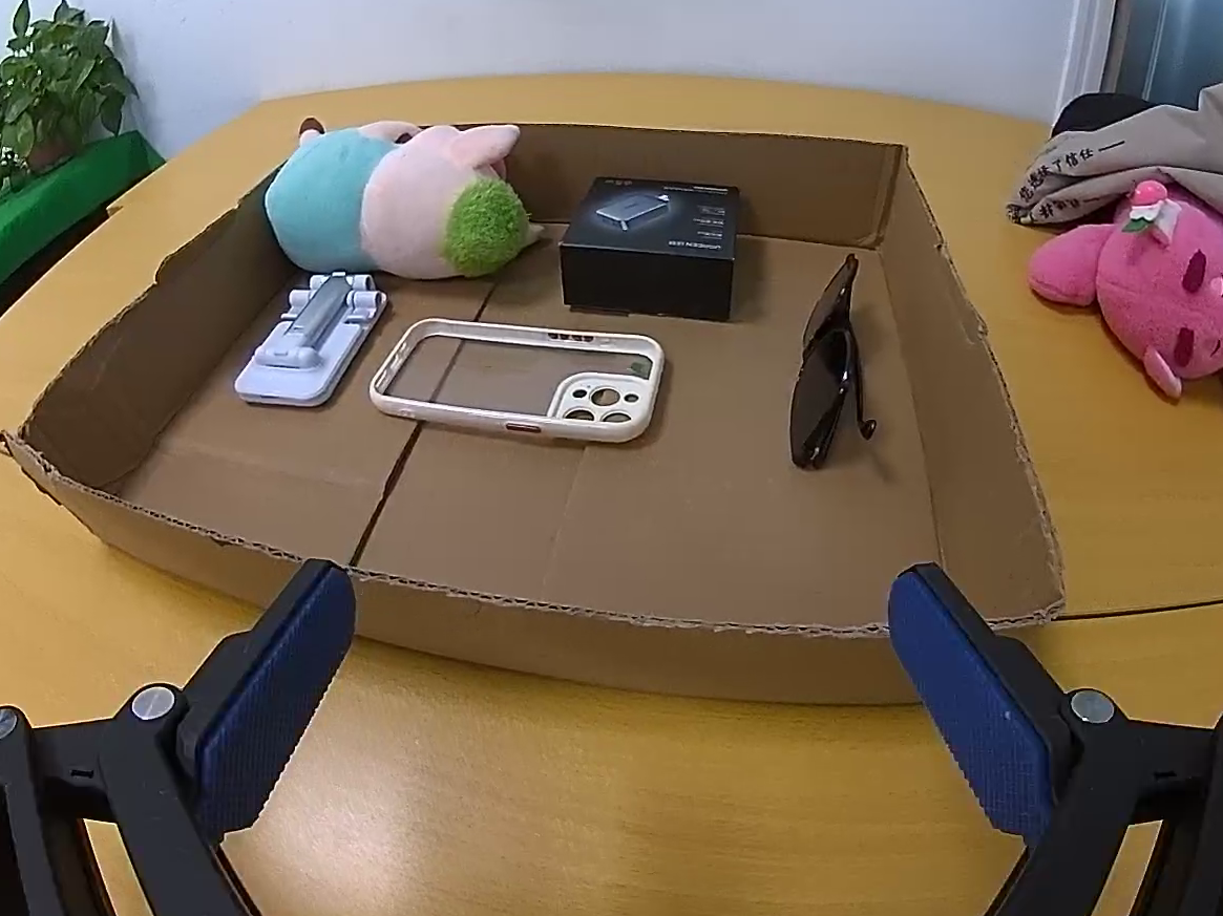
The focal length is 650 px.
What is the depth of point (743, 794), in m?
0.187
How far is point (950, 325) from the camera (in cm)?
28.1
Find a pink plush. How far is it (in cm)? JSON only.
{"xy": [1169, 272], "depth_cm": 29.4}
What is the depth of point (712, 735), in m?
0.205
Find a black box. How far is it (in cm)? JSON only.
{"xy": [645, 242], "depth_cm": 36.0}
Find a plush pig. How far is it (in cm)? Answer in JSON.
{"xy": [406, 200], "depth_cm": 36.1}
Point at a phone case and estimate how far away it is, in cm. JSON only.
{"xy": [476, 376], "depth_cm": 34.7}
